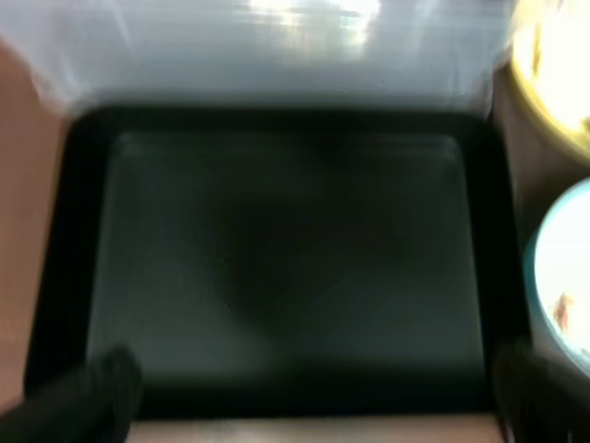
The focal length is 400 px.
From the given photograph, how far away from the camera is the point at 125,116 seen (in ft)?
0.87

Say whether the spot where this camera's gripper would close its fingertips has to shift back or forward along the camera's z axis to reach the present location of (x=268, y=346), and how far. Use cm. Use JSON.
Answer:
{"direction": "forward", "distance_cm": 15.4}

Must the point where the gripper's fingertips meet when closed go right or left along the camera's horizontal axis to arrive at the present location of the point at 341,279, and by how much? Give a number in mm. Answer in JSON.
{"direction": "right", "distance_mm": 27}

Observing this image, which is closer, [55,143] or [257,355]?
[257,355]

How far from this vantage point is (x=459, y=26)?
7.57 inches

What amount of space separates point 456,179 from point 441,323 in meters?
0.10

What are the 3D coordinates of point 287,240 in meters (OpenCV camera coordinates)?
(-0.005, 0.013, 0.265)

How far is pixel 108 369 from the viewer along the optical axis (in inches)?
3.39

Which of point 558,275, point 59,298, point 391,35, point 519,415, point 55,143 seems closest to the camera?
point 519,415

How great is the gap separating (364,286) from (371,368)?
5.1cm

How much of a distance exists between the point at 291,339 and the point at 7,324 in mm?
177

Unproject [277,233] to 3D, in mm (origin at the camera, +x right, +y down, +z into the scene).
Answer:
(-11, 8, 266)

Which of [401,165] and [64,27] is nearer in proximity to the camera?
[64,27]

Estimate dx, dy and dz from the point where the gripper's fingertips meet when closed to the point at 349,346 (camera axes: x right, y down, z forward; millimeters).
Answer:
(31, 44, 154)

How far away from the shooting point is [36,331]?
0.21 m

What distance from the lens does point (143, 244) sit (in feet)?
0.86

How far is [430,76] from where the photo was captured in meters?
0.25

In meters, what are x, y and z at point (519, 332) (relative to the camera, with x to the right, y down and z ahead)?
(0.130, 0.065, 0.224)

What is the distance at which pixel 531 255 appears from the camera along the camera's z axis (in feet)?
0.74

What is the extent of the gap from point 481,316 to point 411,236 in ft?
0.22

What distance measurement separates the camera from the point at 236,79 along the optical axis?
10.15 inches

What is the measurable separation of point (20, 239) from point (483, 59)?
12.20 inches

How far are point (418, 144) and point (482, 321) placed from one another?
0.419 ft

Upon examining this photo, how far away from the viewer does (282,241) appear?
0.868 ft

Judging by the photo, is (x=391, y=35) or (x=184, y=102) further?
(x=184, y=102)

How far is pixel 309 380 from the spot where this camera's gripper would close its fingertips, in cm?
16.2

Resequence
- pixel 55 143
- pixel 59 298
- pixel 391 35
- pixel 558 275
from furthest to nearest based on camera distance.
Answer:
1. pixel 55 143
2. pixel 558 275
3. pixel 59 298
4. pixel 391 35
